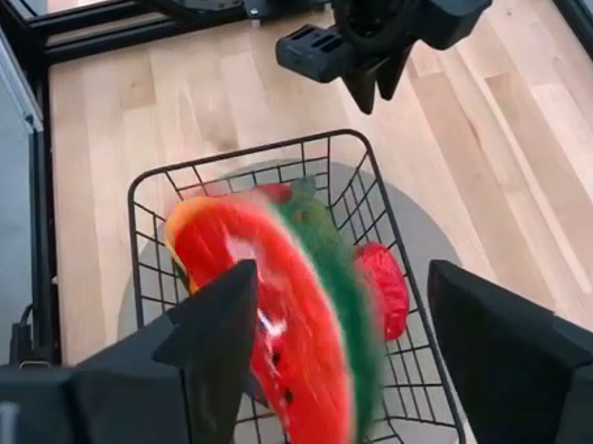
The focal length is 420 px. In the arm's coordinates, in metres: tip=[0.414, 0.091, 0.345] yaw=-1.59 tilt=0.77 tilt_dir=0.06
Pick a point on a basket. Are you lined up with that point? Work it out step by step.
Basket: pixel (418, 418)
Spot straight below the gripper: (328, 361)
Offset right in the picture ≈ 0.088 m
Offset up in the picture ≈ -0.054 m
Picture right, in the arm's axes = (cos(yaw), sin(yaw)) = (cos(-1.59), sin(-1.59)) = (-0.019, -1.000)
Picture up, in the arm's axes = (-sin(yaw), cos(yaw)) = (1.000, -0.019)
Move = offset right × picture right + offset up × picture up = 0.088 × (-0.019, -1.000) + (-0.054) × (1.000, -0.019) = (-0.056, -0.087) m
New position = tip + move = (0.414, 0.091) + (-0.056, -0.087) = (0.358, 0.004) m
Length of the move = √((-0.056)² + (-0.087)²) = 0.103 m
Lined up (within 0.02 m)? 0.103 ≥ 0.02, so no
